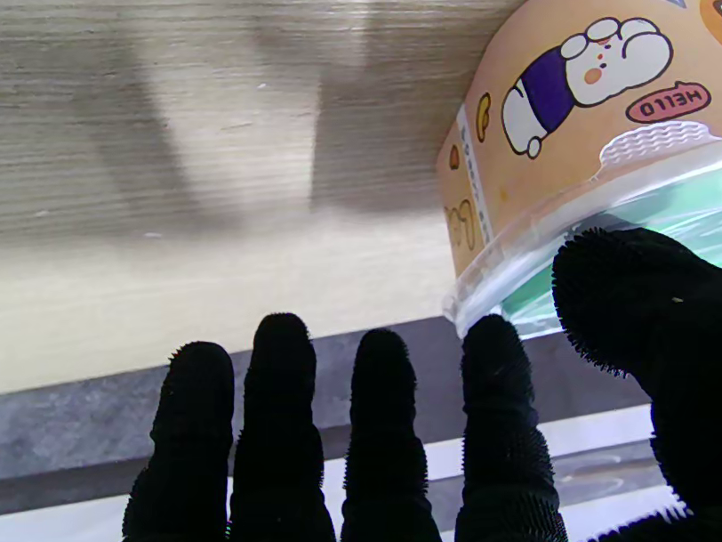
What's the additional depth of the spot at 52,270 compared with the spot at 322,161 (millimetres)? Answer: by 39 millimetres
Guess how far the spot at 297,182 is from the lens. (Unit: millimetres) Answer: Roughly 163 millimetres.
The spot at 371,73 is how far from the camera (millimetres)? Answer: I'd estimate 120 millimetres.
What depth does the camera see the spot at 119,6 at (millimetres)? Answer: 91 millimetres or so.
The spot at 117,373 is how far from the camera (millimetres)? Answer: It's 379 millimetres away.
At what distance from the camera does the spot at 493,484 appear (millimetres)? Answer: It's 112 millimetres away.
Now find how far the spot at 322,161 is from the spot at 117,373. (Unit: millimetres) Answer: About 302 millimetres.
